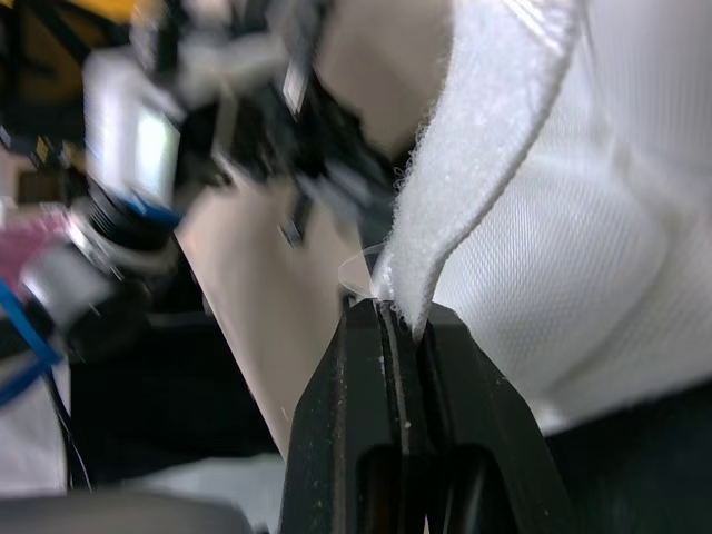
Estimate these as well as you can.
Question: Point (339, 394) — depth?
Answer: Roughly 62 millimeters.

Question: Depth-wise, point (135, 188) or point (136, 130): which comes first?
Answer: point (136, 130)

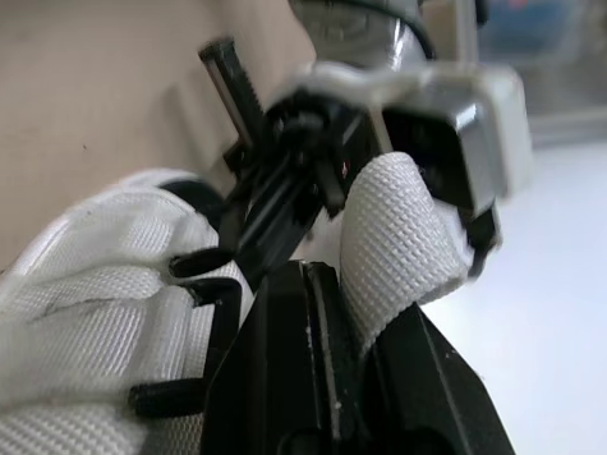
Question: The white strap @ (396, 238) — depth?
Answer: Roughly 73 millimeters.

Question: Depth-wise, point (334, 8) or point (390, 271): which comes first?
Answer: point (390, 271)

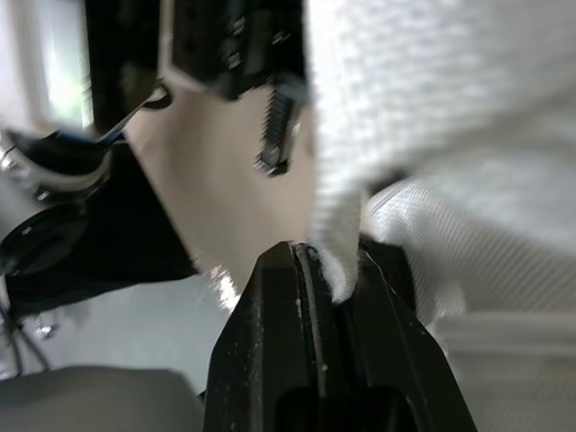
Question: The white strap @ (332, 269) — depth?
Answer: Roughly 71 millimeters.

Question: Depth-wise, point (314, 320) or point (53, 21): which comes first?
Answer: point (314, 320)

